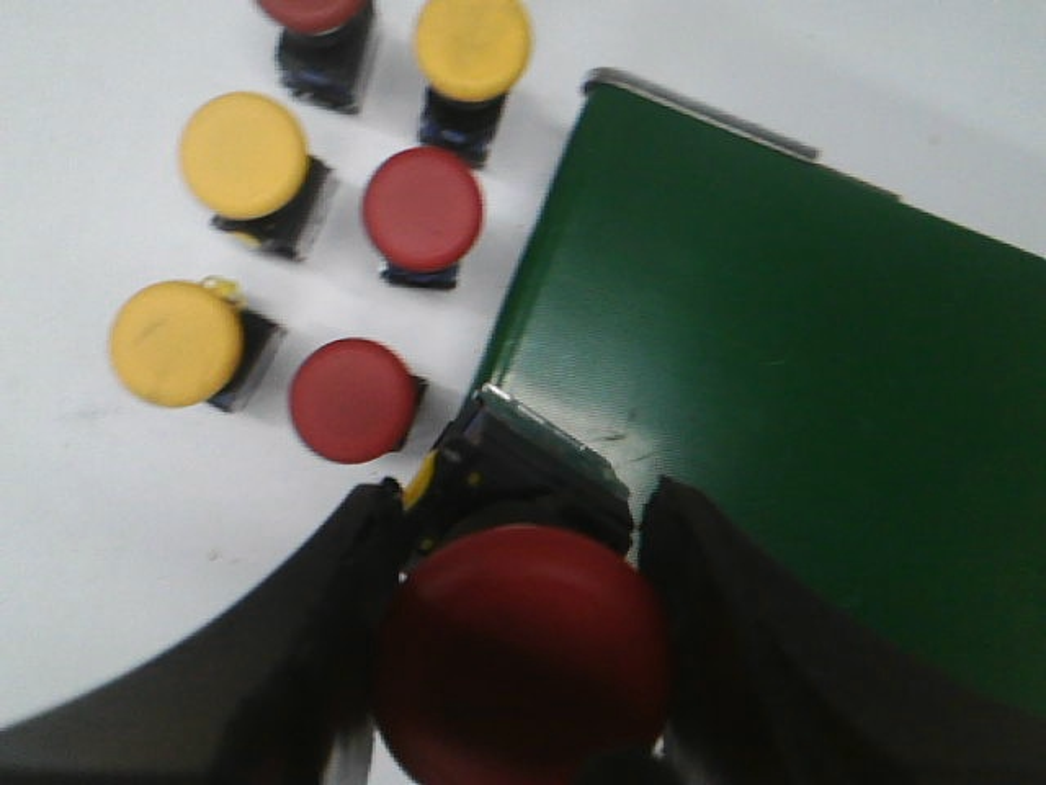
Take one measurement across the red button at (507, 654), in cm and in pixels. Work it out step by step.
True span ≈ 3.5 cm
Edge pixels: (381, 654), (666, 654)
Apparent span = 666 - 381 = 285 px
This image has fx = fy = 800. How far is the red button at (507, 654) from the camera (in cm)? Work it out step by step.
Distance from the camera = focal length · true span / apparent span = 800 · 3.5 / 285 = 9.8 cm
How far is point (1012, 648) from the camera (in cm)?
26.4
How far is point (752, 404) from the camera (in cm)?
26.1
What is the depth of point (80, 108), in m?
0.313
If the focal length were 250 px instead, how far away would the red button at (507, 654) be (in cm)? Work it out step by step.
Distance from the camera = focal length · true span / apparent span = 250 · 3.5 / 285 = 3.1 cm
